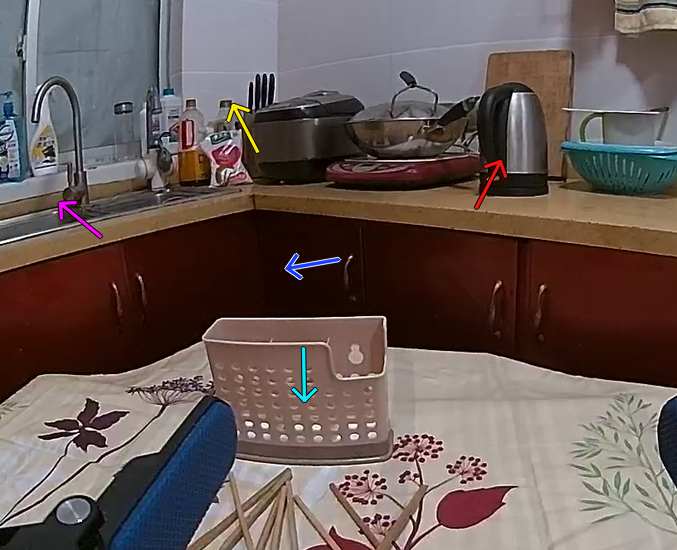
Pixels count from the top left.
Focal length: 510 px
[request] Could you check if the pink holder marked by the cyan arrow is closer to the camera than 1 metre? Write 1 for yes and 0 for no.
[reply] 1
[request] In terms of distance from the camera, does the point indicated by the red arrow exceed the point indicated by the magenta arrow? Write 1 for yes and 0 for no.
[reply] 0
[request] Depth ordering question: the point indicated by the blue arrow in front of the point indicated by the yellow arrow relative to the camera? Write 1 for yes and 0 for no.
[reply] 1
